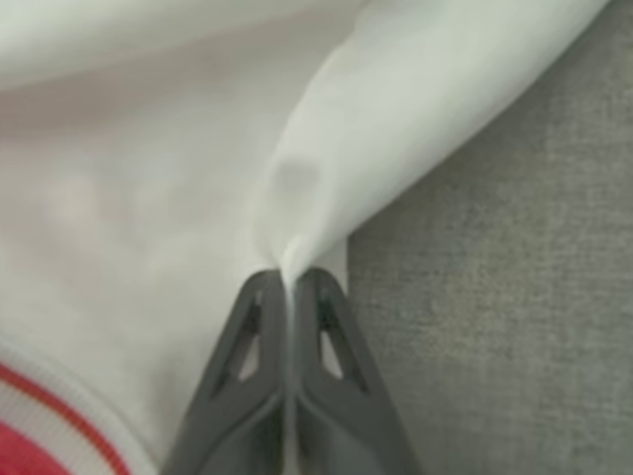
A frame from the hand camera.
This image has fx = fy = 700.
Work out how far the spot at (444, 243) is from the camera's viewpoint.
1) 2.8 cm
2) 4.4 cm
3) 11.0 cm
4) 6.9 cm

3

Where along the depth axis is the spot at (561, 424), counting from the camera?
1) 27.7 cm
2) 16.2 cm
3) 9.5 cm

3

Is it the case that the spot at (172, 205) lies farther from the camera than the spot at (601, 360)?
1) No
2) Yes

2

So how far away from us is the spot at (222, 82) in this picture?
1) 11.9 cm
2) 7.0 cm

1

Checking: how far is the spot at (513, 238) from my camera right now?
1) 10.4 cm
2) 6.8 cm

1

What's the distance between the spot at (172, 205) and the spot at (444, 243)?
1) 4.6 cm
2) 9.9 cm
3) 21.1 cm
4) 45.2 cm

1

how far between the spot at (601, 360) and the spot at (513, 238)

2.1 cm

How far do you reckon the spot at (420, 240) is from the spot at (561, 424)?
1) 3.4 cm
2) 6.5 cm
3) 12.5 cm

1

